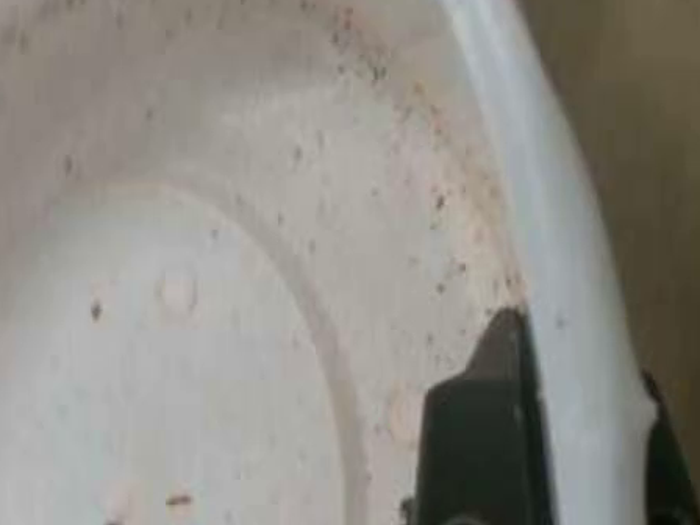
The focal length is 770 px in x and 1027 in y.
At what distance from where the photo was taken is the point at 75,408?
8.25 inches

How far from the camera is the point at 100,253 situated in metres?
0.212

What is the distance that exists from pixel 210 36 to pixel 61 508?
9.8 centimetres

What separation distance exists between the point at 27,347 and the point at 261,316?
2.69 inches

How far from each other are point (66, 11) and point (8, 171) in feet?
0.120

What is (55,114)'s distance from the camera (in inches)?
8.56

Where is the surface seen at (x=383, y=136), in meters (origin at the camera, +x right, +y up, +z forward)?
(0.009, 0.022, 0.185)

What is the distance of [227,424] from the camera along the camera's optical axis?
0.193 metres

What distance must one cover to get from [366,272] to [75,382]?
3.21 inches

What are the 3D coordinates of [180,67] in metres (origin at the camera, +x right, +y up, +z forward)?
(-0.042, 0.037, 0.205)

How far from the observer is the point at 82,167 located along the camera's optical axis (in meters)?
0.216

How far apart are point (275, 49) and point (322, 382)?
63 mm

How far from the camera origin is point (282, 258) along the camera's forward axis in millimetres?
192

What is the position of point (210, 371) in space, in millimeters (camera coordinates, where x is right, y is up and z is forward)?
(-33, -20, 196)

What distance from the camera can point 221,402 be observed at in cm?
19.4

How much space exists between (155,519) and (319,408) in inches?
1.86

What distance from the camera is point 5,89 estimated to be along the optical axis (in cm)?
22.0

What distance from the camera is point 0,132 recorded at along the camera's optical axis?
221mm
